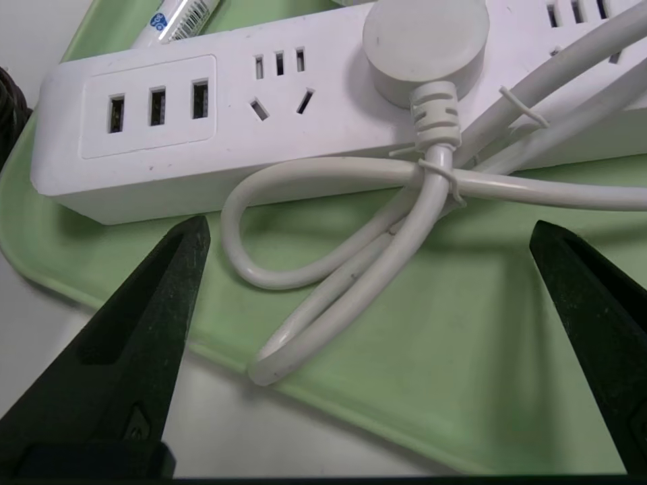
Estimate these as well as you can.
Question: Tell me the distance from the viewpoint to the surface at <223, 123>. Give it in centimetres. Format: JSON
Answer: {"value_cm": 12.7}

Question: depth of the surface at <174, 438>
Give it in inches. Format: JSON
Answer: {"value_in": 5.6}

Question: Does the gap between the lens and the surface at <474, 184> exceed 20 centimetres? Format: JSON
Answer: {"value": false}

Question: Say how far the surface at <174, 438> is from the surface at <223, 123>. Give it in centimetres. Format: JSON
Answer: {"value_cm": 10.1}

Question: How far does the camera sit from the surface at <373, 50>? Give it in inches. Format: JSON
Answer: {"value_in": 4.2}

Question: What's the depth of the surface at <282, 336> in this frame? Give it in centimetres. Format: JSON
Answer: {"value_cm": 12.4}

